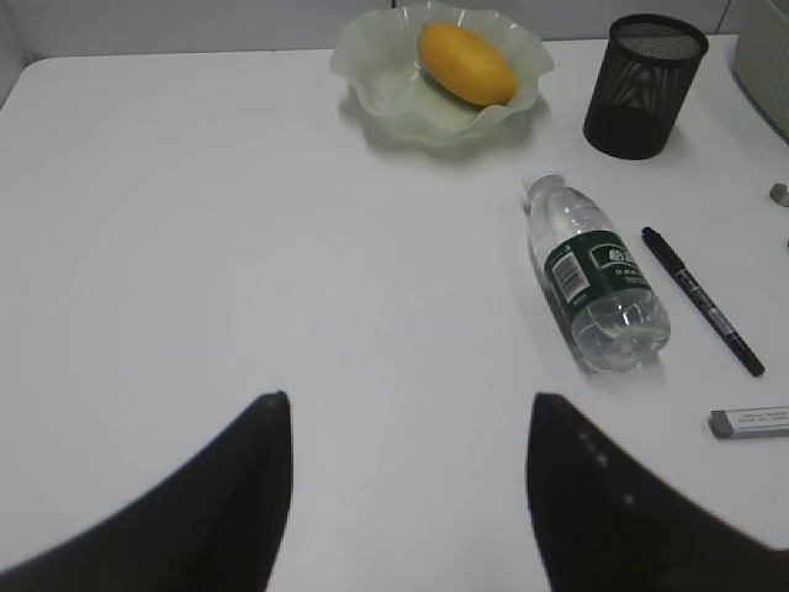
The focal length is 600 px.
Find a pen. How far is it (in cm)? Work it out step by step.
Pixel: (670, 259)
Opposite edges: (644, 228), (761, 372)
Size in the image = √((761 - 644)² + (372 - 228)²) = 186 px
Actual size ≈ 13.9 cm
Depth = focal length × actual size / size in the image = 600 × 13.9 / 186 = 44.8 cm
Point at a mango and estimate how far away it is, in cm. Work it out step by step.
Pixel: (459, 58)
Opposite edges: (443, 87), (487, 43)
Size in the image = √((487 - 443)² + (87 - 43)²) = 62 px
Actual size ≈ 5.9 cm
Depth = focal length × actual size / size in the image = 600 × 5.9 / 62 = 57.1 cm
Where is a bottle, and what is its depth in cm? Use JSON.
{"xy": [618, 320], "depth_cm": 38.4}
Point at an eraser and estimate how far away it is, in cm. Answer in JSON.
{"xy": [762, 422], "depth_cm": 38.3}
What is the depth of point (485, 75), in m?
0.576
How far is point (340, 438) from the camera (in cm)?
37.5
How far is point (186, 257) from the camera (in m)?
0.471
